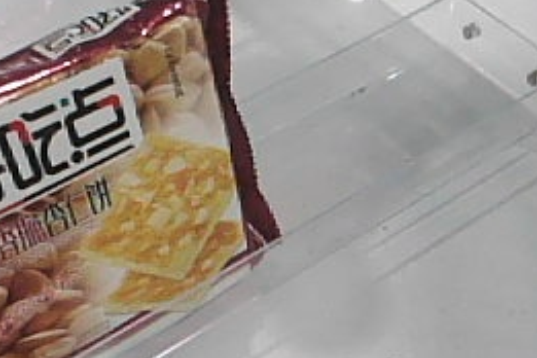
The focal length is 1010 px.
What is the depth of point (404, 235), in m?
0.458
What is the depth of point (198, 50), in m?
0.361
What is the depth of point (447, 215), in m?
0.467
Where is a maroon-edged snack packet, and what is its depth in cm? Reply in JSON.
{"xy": [64, 194], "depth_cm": 35.0}
